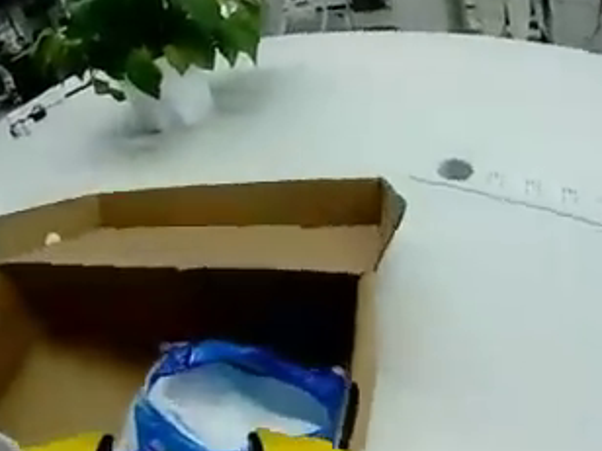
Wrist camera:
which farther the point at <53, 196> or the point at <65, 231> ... point at <53, 196>
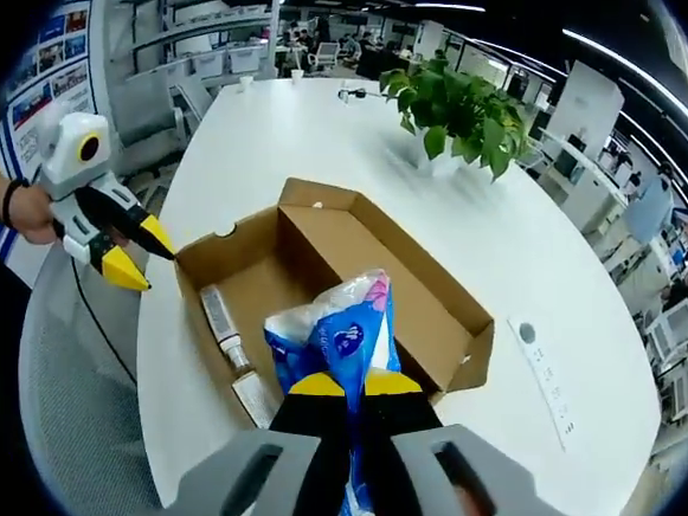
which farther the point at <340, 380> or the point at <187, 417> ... point at <187, 417>
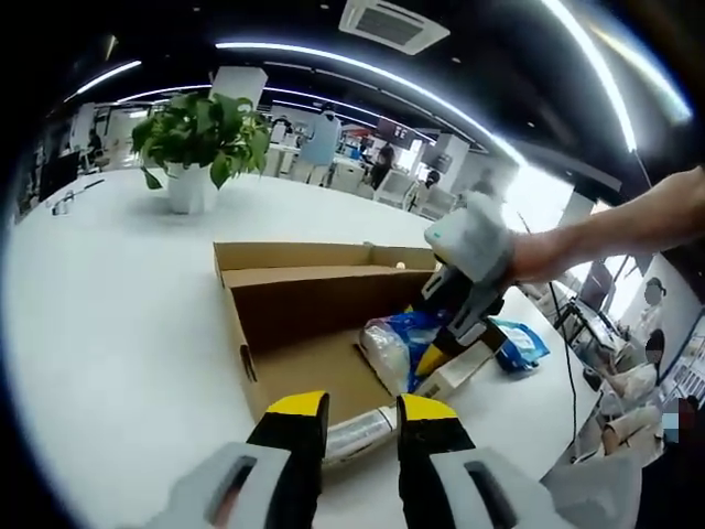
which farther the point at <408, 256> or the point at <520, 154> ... point at <520, 154>
